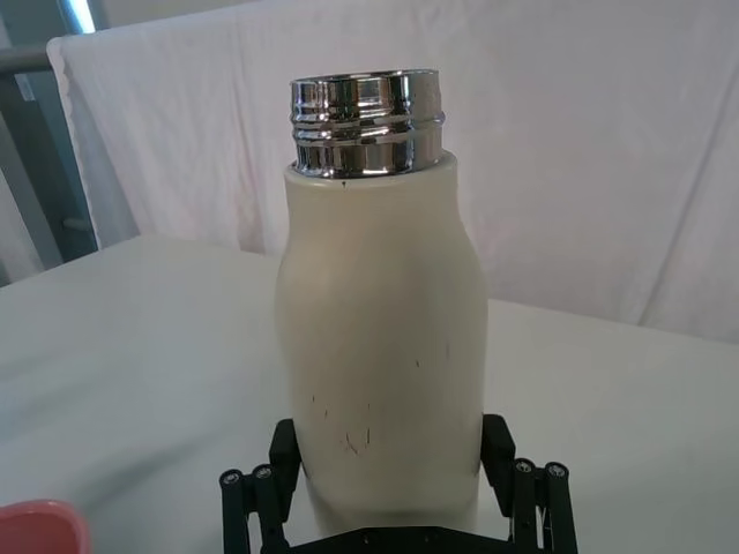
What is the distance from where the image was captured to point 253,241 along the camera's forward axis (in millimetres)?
709

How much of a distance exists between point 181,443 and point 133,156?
0.617m

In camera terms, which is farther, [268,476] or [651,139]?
[651,139]

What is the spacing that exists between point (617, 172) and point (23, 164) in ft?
3.817

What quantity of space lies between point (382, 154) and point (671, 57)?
1.236 ft

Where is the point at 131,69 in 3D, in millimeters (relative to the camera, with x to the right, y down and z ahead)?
(-365, -324, 679)

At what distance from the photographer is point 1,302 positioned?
21.46 inches

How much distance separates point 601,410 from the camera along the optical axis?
1.042ft

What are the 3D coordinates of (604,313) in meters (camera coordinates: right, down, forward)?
(0.238, 0.030, 0.466)

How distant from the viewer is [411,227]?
10.8 cm

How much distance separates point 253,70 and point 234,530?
57.3 centimetres

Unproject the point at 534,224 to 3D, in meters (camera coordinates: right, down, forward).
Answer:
(0.167, -0.062, 0.471)

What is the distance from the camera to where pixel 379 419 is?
5.00 inches

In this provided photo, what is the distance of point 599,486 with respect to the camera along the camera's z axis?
262mm

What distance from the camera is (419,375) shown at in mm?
122

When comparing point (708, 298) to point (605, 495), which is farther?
point (708, 298)

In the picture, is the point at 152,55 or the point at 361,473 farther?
the point at 152,55

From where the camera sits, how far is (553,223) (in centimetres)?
45.9

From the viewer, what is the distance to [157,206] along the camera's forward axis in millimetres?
782

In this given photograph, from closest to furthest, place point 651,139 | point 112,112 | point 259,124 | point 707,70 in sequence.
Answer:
point 707,70, point 651,139, point 259,124, point 112,112

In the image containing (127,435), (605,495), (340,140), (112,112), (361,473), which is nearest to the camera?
(340,140)

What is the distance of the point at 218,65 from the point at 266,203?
0.191 m

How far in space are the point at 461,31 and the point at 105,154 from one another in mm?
670
